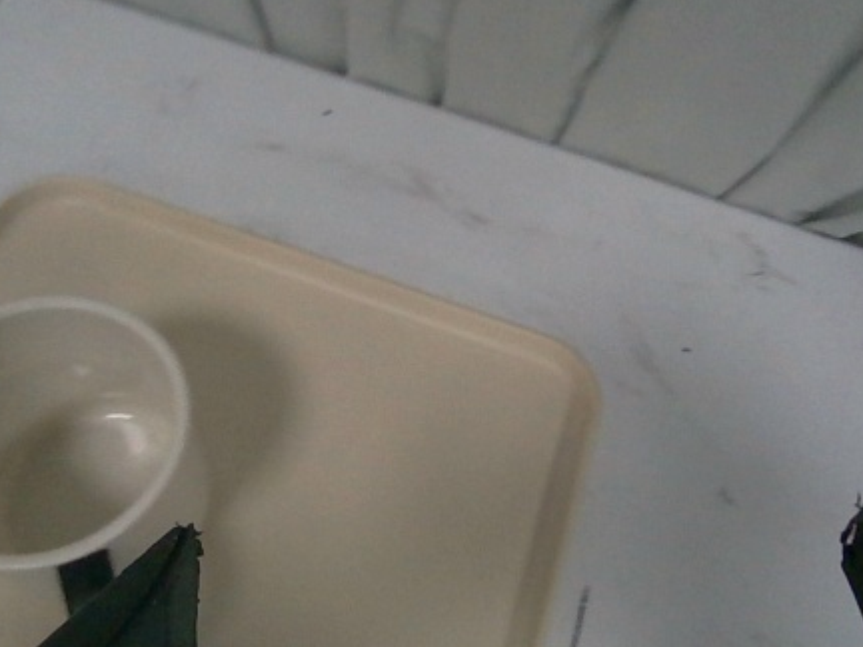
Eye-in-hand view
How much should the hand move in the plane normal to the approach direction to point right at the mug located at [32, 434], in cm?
17.2 cm left, 12.4 cm down.
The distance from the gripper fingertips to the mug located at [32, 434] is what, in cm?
Approx. 28.6 cm.
